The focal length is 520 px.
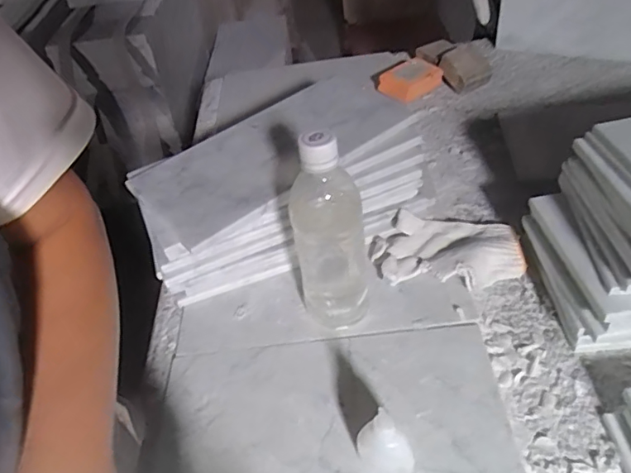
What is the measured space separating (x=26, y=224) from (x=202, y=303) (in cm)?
27.3

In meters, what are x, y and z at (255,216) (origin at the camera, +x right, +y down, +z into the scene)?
(-0.061, -0.021, 0.535)

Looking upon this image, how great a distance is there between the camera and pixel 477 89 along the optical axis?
2.753 feet

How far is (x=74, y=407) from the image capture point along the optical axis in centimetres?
29.0

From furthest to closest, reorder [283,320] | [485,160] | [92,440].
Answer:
1. [485,160]
2. [283,320]
3. [92,440]

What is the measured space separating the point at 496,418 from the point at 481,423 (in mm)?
14

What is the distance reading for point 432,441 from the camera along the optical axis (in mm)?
431

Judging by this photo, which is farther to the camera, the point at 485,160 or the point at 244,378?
the point at 485,160

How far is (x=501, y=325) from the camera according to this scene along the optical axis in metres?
0.511

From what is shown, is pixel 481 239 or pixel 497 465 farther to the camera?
pixel 481 239

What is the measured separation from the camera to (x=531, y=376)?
0.472 metres

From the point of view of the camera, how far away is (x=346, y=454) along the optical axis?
43.2 centimetres

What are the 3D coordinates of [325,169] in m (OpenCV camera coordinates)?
(0.008, -0.052, 0.410)

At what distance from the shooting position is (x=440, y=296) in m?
0.531

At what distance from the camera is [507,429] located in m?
0.428

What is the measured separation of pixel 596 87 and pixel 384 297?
0.544 metres

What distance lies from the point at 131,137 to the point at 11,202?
5.188ft

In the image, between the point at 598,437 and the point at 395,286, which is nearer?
the point at 598,437

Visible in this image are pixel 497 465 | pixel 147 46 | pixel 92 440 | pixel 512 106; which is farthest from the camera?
pixel 147 46

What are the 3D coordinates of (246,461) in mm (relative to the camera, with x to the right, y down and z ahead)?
(-58, 190, 442)

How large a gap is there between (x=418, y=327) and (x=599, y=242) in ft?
0.591

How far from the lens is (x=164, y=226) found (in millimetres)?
524

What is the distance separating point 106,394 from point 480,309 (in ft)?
1.185
